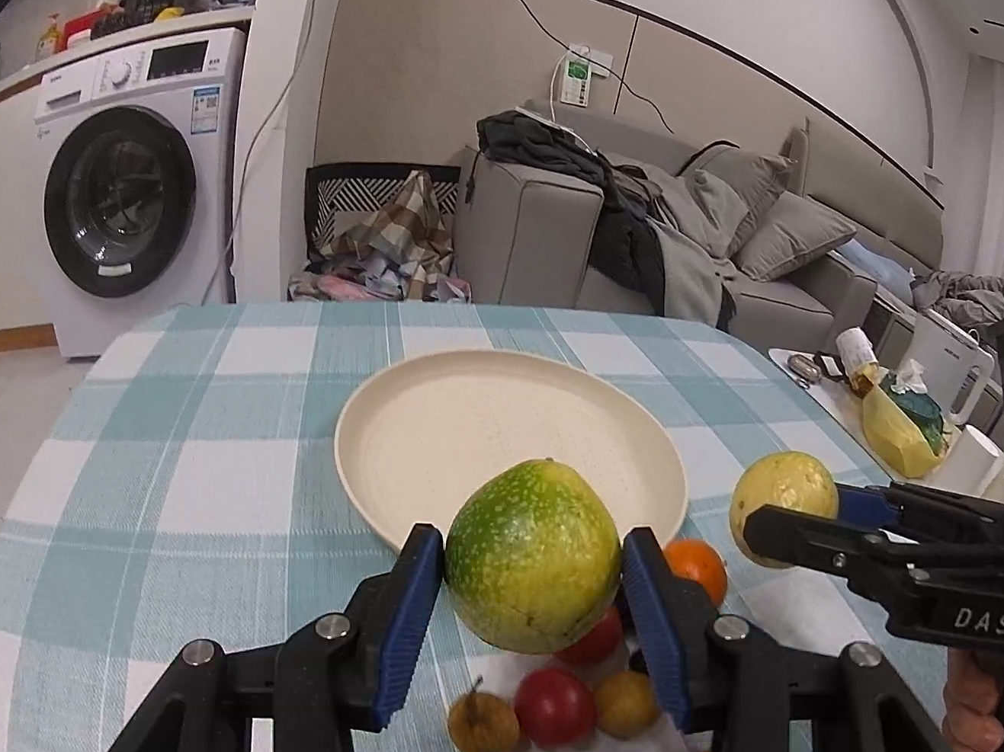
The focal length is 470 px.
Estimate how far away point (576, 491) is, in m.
0.12
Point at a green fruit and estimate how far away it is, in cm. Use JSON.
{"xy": [534, 544], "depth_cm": 10.6}
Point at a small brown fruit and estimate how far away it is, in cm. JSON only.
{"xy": [482, 726], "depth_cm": 13.2}
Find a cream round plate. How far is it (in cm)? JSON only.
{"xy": [428, 427], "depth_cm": 28.3}
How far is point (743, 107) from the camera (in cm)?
151.2
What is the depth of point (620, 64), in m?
1.33
